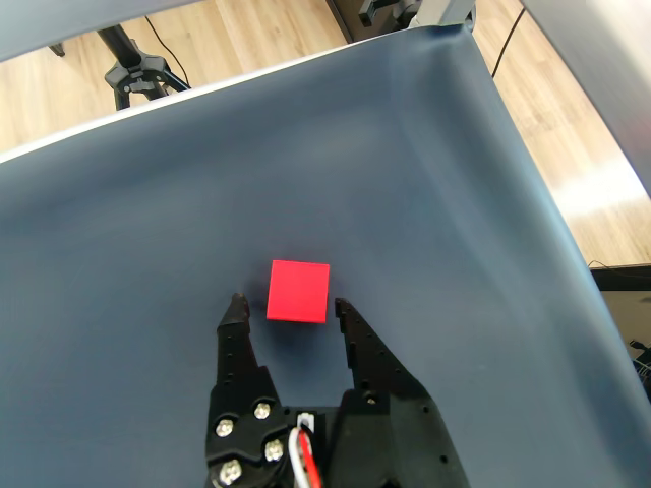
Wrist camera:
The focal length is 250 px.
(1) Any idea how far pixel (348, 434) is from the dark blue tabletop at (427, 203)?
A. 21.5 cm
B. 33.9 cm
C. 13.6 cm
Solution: C. 13.6 cm
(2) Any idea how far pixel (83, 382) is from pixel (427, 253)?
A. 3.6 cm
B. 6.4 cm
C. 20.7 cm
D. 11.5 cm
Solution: C. 20.7 cm
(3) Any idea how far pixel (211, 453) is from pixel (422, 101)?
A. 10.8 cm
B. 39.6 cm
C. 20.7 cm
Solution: C. 20.7 cm
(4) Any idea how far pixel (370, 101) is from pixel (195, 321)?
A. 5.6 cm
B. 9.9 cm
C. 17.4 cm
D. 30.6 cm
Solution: C. 17.4 cm
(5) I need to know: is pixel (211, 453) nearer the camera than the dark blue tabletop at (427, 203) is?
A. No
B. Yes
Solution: B. Yes
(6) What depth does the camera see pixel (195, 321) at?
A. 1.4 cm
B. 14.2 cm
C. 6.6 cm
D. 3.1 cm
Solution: B. 14.2 cm
